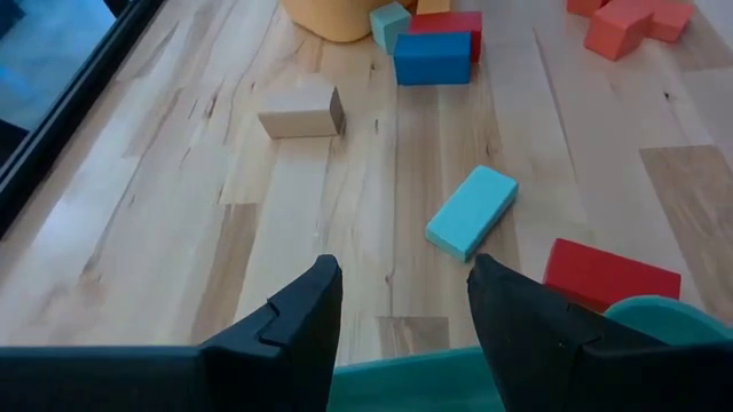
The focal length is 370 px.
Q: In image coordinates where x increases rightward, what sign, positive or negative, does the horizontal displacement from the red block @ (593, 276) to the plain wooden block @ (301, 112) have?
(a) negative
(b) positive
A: (a)
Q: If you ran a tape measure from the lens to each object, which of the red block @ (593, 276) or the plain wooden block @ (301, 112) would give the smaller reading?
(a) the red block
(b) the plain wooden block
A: (a)
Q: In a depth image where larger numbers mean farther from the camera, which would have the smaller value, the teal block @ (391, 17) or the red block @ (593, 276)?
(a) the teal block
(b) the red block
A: (b)
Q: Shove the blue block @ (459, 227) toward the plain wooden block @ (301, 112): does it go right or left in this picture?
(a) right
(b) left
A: (b)
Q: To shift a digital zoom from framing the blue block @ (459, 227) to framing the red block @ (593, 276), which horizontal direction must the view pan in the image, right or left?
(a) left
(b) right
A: (b)
